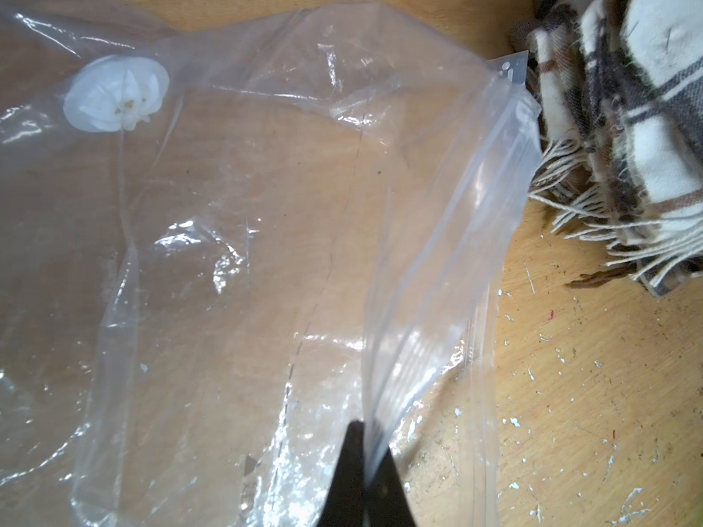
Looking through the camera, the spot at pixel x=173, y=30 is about 25.3 cm away.
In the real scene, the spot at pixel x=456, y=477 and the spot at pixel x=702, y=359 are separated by 36.2 cm, point to point.
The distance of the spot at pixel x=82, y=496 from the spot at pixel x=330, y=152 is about 28.7 cm.
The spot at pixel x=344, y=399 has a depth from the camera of 24.2 cm.
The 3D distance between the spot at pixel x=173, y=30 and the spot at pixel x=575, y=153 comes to 39.8 cm.
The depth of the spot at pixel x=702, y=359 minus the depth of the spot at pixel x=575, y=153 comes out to 4.7 cm.
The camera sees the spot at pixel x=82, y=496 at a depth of 18.4 cm.
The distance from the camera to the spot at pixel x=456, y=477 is 25.2 cm.
